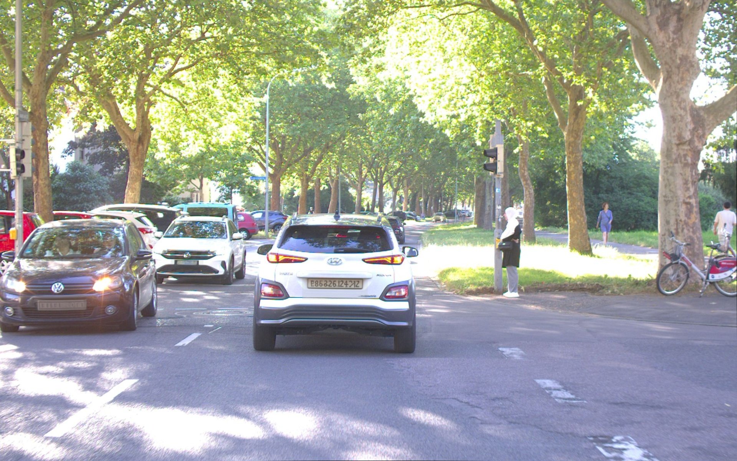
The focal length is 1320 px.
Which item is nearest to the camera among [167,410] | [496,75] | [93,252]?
[167,410]

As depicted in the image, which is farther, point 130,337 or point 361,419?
point 130,337

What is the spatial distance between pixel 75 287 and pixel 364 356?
4.09 metres

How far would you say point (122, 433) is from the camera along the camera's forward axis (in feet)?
30.7

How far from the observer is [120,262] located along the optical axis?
17208 millimetres

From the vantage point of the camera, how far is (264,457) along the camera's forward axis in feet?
27.9

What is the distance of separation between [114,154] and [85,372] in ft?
212

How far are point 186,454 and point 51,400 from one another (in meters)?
2.87

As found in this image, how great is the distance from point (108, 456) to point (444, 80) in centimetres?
3645

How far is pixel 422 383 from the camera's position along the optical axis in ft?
40.3

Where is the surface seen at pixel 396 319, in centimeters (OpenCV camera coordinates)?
(32, 97, 1369)

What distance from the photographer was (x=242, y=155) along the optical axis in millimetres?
60876

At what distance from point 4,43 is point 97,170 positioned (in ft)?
122

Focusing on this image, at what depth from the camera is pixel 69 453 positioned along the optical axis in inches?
337

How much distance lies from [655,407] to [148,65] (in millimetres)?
30923

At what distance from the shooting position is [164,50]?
46493 mm

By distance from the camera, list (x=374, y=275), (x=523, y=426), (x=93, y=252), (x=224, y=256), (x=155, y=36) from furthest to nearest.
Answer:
(x=155, y=36) > (x=224, y=256) > (x=93, y=252) > (x=374, y=275) > (x=523, y=426)

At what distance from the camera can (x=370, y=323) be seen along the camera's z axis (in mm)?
13632

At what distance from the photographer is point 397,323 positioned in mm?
13693

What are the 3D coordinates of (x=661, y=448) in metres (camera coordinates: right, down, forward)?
(2.02, 1.51, 8.95)

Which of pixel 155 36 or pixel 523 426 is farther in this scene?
pixel 155 36

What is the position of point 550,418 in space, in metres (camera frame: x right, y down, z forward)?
(1.41, 1.47, 10.07)

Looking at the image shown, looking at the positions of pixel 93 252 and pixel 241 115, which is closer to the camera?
pixel 93 252
